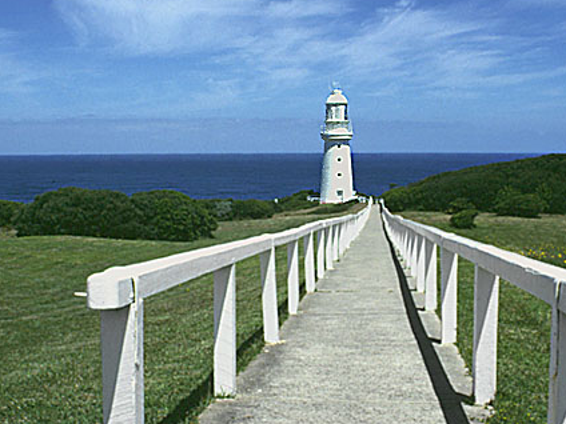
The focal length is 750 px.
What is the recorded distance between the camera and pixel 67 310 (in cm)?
1198

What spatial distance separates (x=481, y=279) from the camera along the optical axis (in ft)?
16.7

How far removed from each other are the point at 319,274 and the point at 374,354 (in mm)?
5474

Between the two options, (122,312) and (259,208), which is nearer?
(122,312)

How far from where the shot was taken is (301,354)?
6.61 metres

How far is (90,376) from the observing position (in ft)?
20.7

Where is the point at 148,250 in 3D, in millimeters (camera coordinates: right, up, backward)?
(-4066, -1160, -22493)

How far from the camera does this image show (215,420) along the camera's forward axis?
4696 mm

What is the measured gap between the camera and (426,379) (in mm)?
5740

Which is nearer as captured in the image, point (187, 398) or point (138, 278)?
point (138, 278)

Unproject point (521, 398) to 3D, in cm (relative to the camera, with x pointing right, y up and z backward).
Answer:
(165, -129, -519)

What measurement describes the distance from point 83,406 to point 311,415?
5.46 ft

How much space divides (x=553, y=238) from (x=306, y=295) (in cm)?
2121

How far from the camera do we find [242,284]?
1414cm

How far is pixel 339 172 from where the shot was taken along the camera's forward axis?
74.3 meters

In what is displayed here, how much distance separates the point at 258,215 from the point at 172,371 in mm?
55685

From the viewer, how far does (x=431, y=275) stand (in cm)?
902

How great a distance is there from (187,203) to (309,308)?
80.4 ft

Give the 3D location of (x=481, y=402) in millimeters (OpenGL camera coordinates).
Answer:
(1334, -1284, -5039)

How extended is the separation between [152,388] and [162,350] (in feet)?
6.30

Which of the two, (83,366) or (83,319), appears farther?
(83,319)

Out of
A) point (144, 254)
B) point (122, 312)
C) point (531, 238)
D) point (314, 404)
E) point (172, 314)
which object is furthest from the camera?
point (531, 238)

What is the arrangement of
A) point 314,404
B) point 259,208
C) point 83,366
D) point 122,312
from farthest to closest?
point 259,208, point 83,366, point 314,404, point 122,312
